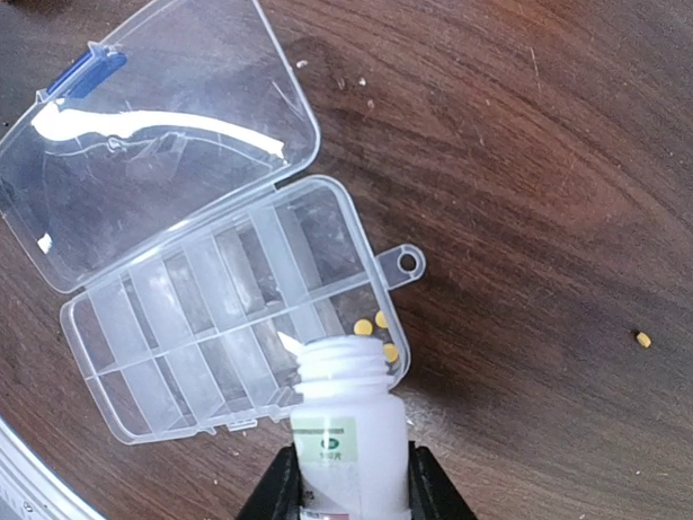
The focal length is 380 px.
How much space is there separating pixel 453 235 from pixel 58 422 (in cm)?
23.2

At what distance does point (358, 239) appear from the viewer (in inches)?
4.66

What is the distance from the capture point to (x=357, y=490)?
7.2 cm

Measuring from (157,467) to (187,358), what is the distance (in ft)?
0.242

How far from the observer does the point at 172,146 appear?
0.126 m

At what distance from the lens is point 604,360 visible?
110 mm

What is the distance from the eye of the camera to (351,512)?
70 millimetres

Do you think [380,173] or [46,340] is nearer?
[380,173]

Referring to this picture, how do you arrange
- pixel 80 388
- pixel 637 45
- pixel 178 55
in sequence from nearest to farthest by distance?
pixel 637 45
pixel 178 55
pixel 80 388

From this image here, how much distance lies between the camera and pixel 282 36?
114 millimetres

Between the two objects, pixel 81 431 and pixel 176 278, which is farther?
pixel 81 431

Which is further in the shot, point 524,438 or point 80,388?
point 80,388

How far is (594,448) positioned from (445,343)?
7.9cm

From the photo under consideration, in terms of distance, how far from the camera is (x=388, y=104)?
112 mm

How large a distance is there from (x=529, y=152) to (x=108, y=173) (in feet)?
0.512

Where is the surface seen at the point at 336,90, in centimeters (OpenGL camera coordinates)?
(-0.3, 5.4, -11.4)

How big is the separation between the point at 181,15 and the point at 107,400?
17.5 cm

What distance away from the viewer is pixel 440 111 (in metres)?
0.109

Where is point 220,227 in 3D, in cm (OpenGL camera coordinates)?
(-4.3, 1.1, -12.6)

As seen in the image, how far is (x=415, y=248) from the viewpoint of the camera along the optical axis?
11.7cm

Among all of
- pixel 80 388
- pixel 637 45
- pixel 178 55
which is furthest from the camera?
pixel 80 388

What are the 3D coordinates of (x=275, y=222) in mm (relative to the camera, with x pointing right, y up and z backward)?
(-23, 12, -122)

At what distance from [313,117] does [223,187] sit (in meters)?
0.038
